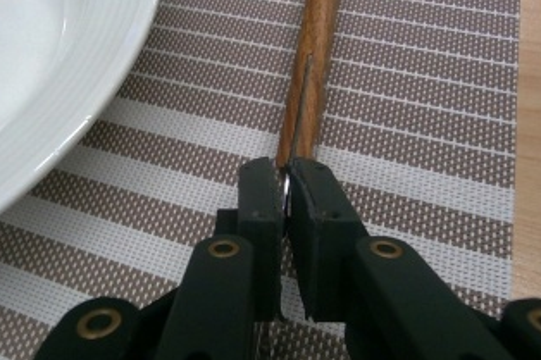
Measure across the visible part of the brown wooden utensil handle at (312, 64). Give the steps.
True size ≈ 1.1 cm
Edges: (295, 62), (327, 67)
Size in pixels = √((327 − 295)² + (67 − 62)²) = 32 px
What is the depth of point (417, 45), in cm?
14.3
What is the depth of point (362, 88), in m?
0.136
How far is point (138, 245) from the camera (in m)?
0.117
